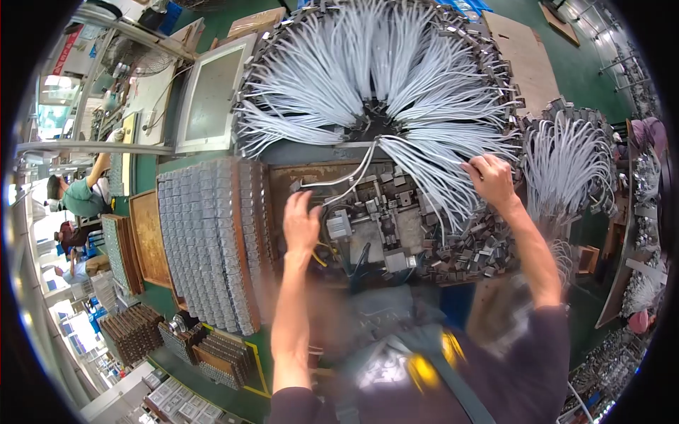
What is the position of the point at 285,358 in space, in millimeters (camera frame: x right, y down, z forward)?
(-106, 269, 317)

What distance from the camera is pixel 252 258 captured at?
554mm

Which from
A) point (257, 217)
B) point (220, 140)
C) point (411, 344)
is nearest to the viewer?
point (411, 344)

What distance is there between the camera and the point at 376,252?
1.905 feet

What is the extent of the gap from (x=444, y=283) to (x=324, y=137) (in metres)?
0.573

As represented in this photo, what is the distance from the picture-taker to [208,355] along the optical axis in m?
1.411

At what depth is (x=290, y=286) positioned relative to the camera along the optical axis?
400mm

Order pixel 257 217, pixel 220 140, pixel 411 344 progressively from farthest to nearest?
1. pixel 220 140
2. pixel 257 217
3. pixel 411 344

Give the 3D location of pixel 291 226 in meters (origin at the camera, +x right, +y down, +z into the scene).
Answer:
(-0.110, 0.036, 0.447)

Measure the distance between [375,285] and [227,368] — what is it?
1.866m

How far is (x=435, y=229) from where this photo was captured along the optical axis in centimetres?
55.6

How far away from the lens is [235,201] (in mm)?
499

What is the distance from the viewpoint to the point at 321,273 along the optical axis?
2.177 feet

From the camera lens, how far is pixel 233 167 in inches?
19.52

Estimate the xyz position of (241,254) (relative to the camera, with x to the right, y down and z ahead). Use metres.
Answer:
(-0.265, 0.116, 0.509)

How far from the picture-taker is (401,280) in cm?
63.5

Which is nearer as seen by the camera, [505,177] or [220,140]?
[505,177]

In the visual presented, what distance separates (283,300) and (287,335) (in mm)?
72

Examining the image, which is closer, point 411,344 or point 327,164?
point 411,344

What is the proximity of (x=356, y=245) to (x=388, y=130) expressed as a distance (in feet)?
1.259

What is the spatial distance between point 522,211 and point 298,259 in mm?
468

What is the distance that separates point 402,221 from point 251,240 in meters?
0.408
